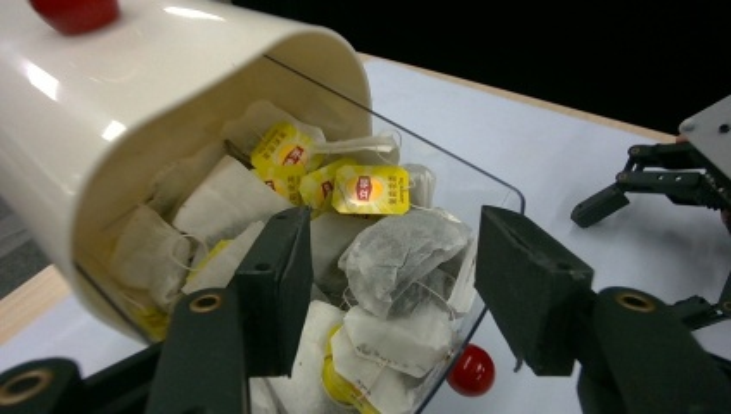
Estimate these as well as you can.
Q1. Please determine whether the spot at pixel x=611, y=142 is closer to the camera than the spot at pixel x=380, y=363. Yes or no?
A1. No.

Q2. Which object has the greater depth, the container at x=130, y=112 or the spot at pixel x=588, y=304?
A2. The container at x=130, y=112.

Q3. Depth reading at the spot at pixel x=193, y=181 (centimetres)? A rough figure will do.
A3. 18 cm.

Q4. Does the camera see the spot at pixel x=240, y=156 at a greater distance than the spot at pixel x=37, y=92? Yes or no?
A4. Yes.

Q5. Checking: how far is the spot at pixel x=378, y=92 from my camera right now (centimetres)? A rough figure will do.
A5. 48 cm.

